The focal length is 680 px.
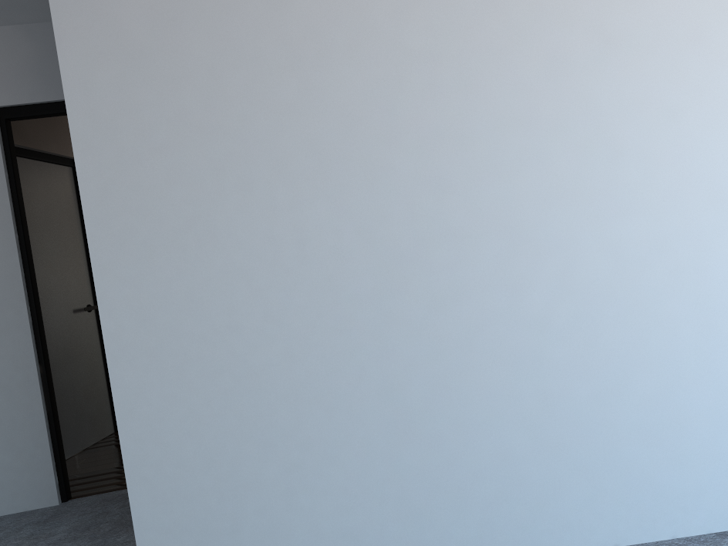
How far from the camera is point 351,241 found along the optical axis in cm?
220

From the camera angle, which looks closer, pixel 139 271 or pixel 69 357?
pixel 139 271

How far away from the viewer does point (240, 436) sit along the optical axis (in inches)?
89.2

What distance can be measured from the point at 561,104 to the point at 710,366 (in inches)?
38.3

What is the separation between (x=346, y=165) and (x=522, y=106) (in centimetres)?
59

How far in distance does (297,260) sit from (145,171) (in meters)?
0.56

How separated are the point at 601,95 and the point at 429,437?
4.05ft

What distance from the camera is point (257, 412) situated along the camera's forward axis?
2258mm

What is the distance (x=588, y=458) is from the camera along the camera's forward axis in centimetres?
214

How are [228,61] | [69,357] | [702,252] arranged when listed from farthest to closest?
[69,357] > [228,61] > [702,252]

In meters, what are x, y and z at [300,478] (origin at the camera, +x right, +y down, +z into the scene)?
(-0.20, 0.67, 2.25)

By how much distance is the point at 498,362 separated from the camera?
7.10 ft

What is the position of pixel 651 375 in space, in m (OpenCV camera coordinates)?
(0.93, 0.33, 2.11)

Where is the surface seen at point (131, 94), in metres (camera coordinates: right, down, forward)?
(-0.74, -0.57, 2.26)

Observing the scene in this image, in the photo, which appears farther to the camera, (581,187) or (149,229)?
(149,229)

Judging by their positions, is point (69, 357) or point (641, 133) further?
point (69, 357)

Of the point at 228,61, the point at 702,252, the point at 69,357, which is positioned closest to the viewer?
the point at 702,252

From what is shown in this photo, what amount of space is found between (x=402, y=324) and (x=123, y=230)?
95 cm

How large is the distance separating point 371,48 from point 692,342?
1.40 m

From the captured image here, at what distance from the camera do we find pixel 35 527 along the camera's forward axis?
348 cm

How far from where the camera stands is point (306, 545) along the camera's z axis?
2.26 m

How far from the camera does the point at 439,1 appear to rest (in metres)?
2.13

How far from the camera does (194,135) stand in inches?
88.2
